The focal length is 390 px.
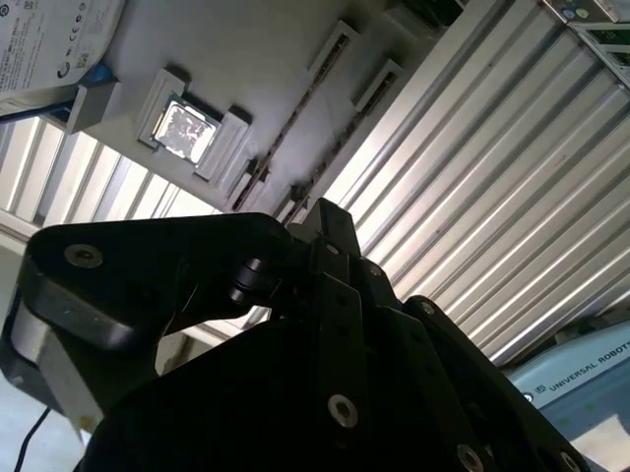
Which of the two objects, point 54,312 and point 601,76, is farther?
point 601,76

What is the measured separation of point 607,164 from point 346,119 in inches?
7.84

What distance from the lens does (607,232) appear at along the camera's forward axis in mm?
314

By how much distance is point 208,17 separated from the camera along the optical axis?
0.237m

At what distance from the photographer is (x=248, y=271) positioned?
104mm

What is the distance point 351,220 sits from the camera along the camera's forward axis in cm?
15.0

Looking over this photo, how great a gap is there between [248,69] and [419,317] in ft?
0.675

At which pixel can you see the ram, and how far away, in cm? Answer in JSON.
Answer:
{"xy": [283, 147], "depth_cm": 27.5}

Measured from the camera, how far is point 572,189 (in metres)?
0.296

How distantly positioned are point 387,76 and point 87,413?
22.8 centimetres

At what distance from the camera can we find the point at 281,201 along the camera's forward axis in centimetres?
29.3

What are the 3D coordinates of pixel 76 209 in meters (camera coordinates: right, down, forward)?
(-0.191, -0.020, 0.310)

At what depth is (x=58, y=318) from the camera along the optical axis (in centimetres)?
6.8

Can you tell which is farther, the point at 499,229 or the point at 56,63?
the point at 499,229

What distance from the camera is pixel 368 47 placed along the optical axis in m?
0.244

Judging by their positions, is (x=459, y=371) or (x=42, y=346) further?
(x=459, y=371)

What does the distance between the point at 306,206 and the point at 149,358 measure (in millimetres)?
226

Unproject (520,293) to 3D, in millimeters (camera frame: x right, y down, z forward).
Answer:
(184, 52, 345)
